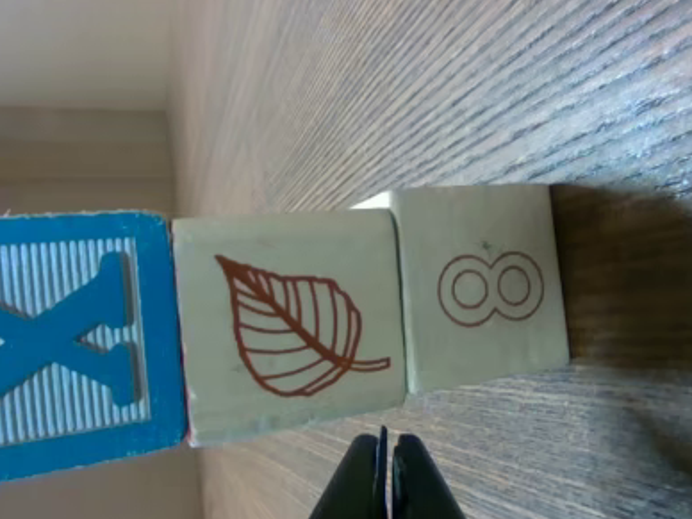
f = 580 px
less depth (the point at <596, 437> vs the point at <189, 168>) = the point at <596, 437>
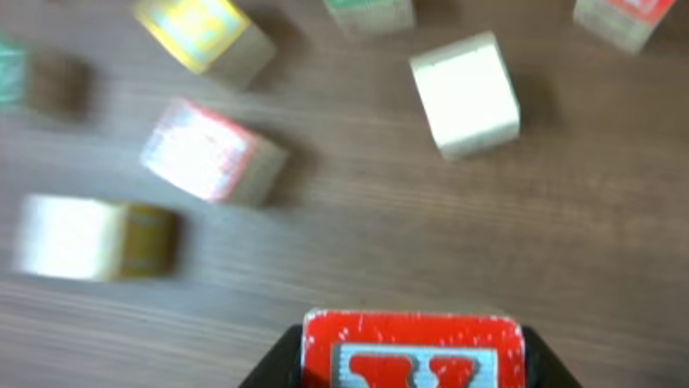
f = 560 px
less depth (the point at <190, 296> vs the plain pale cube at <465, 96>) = the plain pale cube at <465, 96>
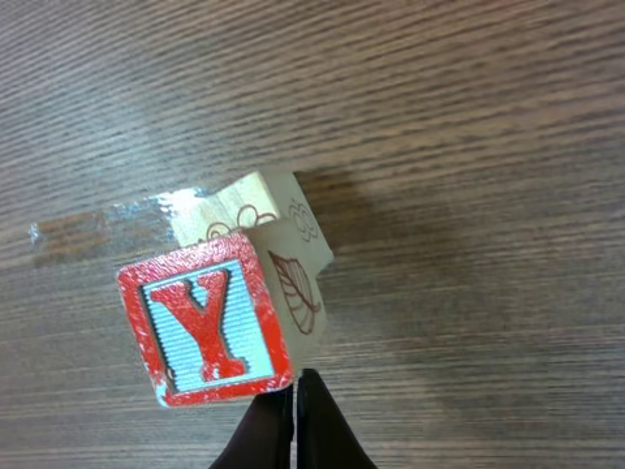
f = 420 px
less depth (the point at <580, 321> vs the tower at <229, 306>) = the tower at <229, 306>
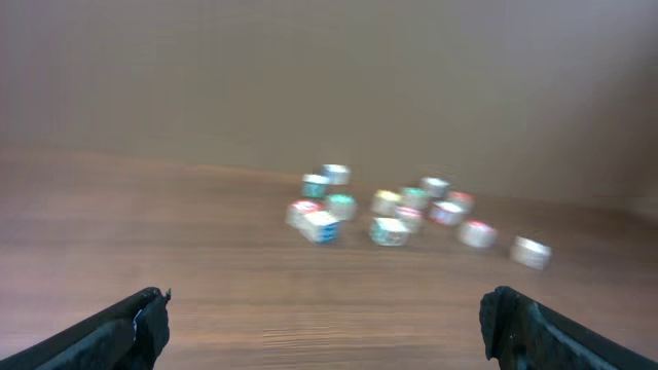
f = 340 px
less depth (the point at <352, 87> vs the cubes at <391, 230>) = the cubes at <391, 230>
